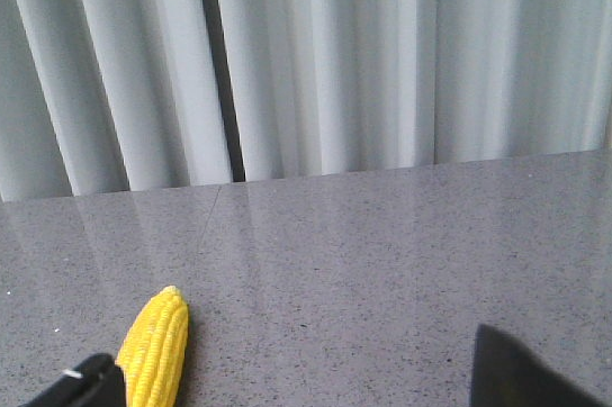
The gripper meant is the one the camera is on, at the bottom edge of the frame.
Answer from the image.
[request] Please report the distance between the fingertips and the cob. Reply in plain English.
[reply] It's 30.4 cm.
